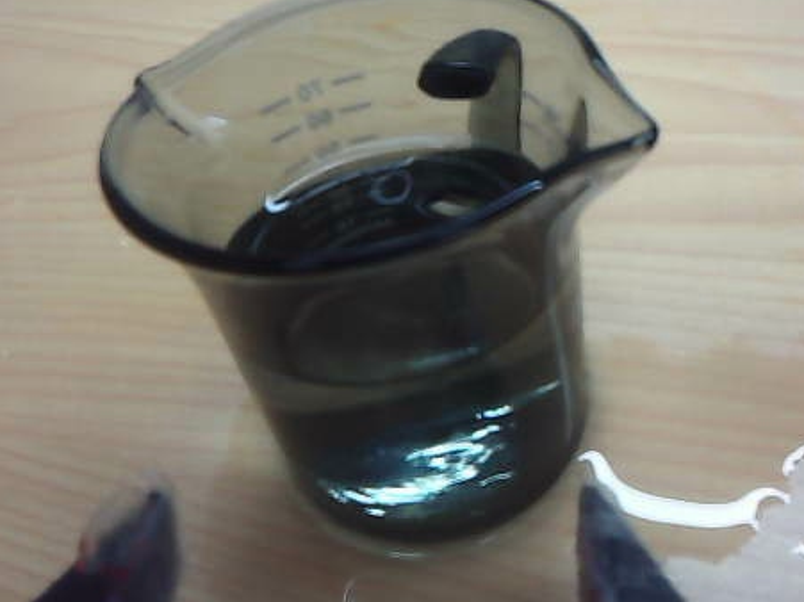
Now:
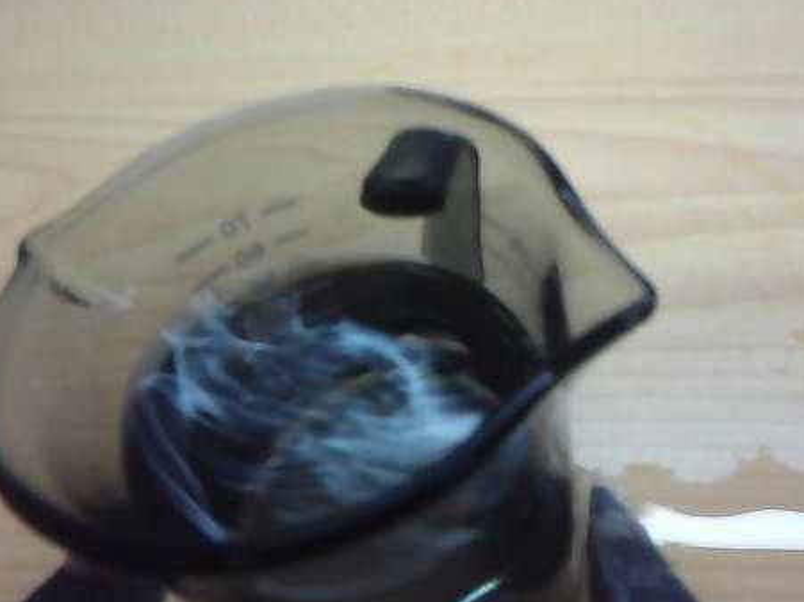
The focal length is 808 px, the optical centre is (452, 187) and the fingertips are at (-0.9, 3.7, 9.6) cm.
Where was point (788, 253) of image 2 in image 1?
[798, 186]
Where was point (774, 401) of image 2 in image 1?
[756, 301]
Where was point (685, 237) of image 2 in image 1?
[703, 166]
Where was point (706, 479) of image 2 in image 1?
[681, 354]
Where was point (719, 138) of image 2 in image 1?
[754, 87]
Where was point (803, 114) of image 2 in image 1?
out of view
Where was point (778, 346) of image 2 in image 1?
[770, 259]
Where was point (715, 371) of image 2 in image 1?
[708, 273]
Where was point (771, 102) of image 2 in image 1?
out of view
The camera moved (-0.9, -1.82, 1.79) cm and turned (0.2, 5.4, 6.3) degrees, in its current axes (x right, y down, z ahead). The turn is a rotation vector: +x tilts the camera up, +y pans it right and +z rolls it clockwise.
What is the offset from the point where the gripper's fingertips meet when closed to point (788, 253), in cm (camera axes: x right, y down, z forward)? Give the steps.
In image 1: (798, 186)
Lens distortion: small
With the camera's turn undone = (798, 186) rotated by (-0.2, -5.4, -6.3) degrees = (709, 156)
Disparity in y = 156 - 253 = -97 px
Pixels from centre = 156 - 187 = -31 px
Depth = (focal length * move down - pixels from centre * move ahead) / disparity = (808 * (-1.82) - (-31) * 1.79) / (-97) = (-1470.56 - (-55.49)) / (-97) = -1415.07 / (-97) = 14.6 cm
Right of the camera = (x - centre x) * depth / focal length = (788 - 452) * 14.6 / 808 = 6.1 cm
Down from the camera = (y - centre y) * depth / focal length = (253 - 187) * 14.6 / 808 = 1.2 cm
Offset = (right, down, depth) - fingertips = (6.1, 1.2, 14.6) - (-0.9, 3.7, 9.6) = (7.0, -2.5, 5.0) cm
Between the fingers? no
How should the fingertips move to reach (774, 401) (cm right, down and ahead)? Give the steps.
In image 1: (756, 301)
Lens distortion: small
With the camera's turn undone = (756, 301) rotated by (-0.2, -5.4, -6.3) degrees = (682, 271)
Disparity in y = 271 - 401 = -130 px
Pixels from centre = 271 - 187 = 84 px
Depth = (focal length * move down - pixels from centre * move ahead) / disparity = (808 * (-1.82) - 84 * 1.79) / (-130) = (-1470.56 - 150.36) / (-130) = -1620.92 / (-130) = 12.5 cm
Right of the camera = (x - centre x) * depth / focal length = (774 - 452) * 12.5 / 808 = 5.0 cm
Down from the camera = (y - centre y) * depth / focal length = (401 - 187) * 12.5 / 808 = 3.3 cm
Offset = (right, down, depth) - fingertips = (5.0, 3.3, 12.5) - (-0.9, 3.7, 9.6) = (5.9, -0.4, 2.9) cm
Between the fingers? no
